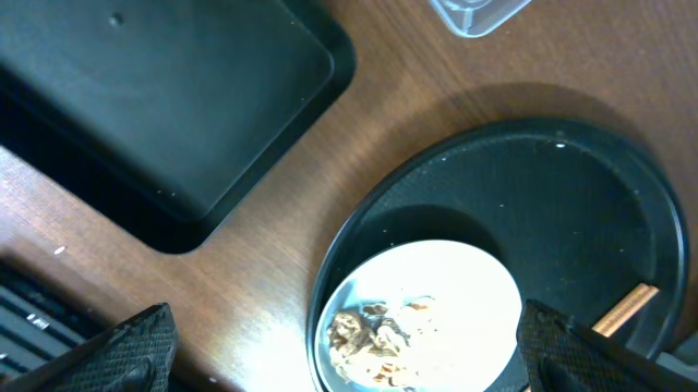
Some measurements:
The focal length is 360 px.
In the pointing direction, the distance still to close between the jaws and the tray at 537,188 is 20.8 centimetres.
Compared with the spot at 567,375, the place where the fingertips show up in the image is higher.
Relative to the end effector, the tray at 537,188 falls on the right.
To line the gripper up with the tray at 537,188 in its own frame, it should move 16.3 centimetres to the right and 5.6 centimetres down.
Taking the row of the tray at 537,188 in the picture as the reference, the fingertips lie below it.
